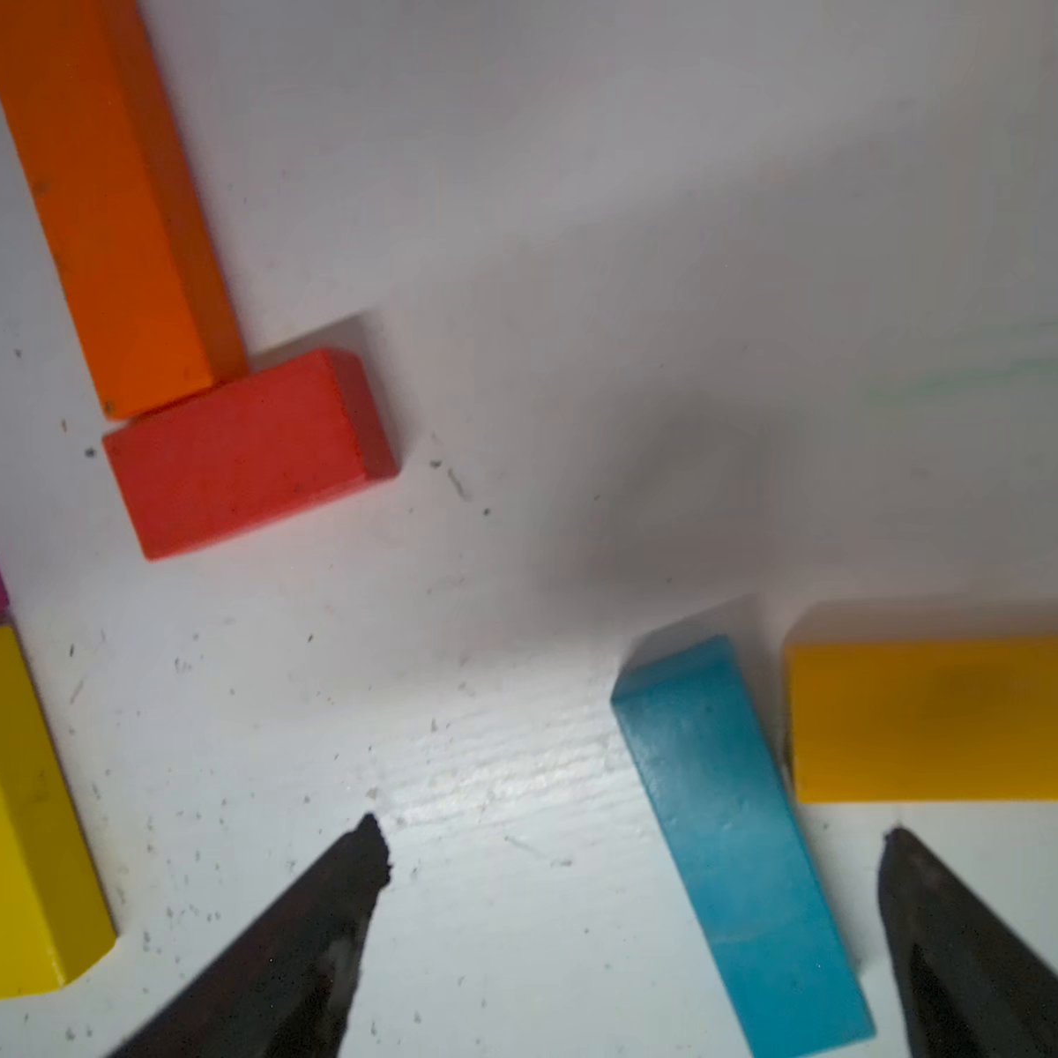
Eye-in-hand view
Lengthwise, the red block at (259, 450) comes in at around 2.4 in.
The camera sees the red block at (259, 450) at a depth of 5.3 in.
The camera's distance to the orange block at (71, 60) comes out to 5.1 in.
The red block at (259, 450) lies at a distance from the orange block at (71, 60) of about 3.5 in.
